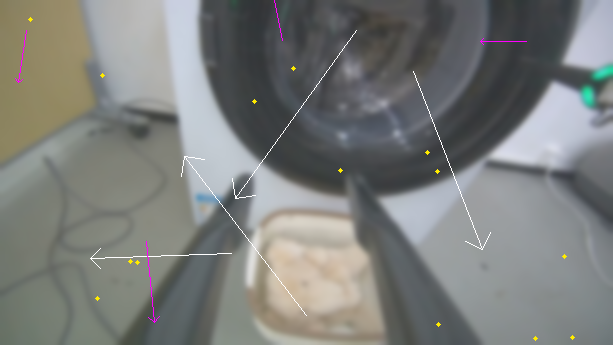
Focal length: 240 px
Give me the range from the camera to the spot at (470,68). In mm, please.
367
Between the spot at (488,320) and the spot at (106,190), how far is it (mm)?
1089
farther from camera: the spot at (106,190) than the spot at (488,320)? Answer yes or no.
Yes
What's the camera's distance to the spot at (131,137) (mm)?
882
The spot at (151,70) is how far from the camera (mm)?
873
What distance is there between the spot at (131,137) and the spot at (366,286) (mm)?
960
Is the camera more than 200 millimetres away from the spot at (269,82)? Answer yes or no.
Yes
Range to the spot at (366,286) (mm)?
553
